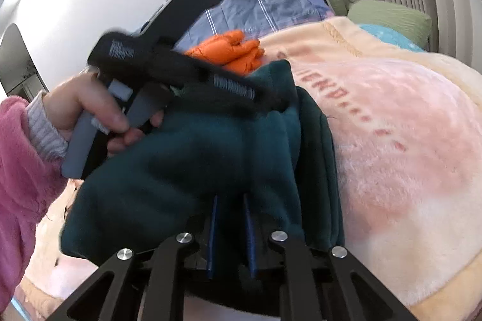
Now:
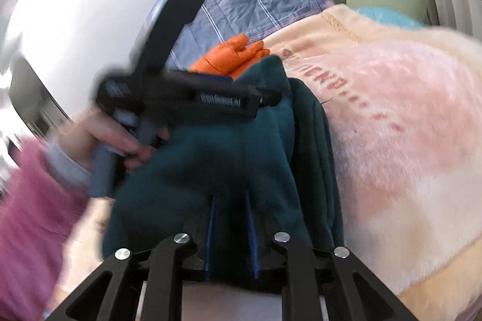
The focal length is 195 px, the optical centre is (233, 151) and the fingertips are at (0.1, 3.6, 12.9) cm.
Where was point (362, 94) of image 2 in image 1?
[364, 107]
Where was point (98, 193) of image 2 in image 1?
[70, 172]
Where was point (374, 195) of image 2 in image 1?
[373, 213]
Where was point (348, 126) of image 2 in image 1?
[348, 139]
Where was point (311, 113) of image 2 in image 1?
[318, 123]
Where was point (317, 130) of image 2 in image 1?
[323, 141]
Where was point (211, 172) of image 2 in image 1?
[209, 167]
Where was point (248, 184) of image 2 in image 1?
[249, 185]
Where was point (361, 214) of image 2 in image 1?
[357, 233]
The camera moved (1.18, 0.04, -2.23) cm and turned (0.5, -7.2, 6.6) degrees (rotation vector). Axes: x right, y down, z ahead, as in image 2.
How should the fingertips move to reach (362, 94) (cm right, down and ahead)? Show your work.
Same point in image 1: (364, 107)
Lens distortion: noticeable, but triangulation still works here
With the camera's turn undone = (364, 107) rotated by (-0.5, 7.2, -6.6) degrees = (396, 87)
Shift in x = 396 − 362 = 34 px
Pixels from centre = 396 − 233 = 163 px
Depth = (focal length × move right − pixels from centre × move ahead) ÷ shift = (195 × 1.18 − 163 × (-2.23)) ÷ 34 = (230.1 − (-363.49)) ÷ 34 = 593.59 ÷ 34 = 17.5 cm
Right of the camera ≈ 14.4 cm
Down from the camera ≈ -6.4 cm
From the fingertips = (right, down, depth) − fingertips = (14.4, -6.4, 17.5) − (0.1, 3.6, 12.9) = (14.3, -10.0, 4.6) cm
Between the fingers? no
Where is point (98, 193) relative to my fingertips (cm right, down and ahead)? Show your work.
Same point in image 1: (70, 172)
Lens distortion: too large to triangulate
Estimated depth ≈ 14.6 cm
Right of the camera ≈ -12.4 cm
Down from the camera ≈ 3.9 cm
From the fingertips = (right, down, depth) − fingertips = (-12.4, 3.9, 14.6) − (0.1, 3.6, 12.9) = (-12.5, 0.3, 1.7) cm
Between the fingers? no
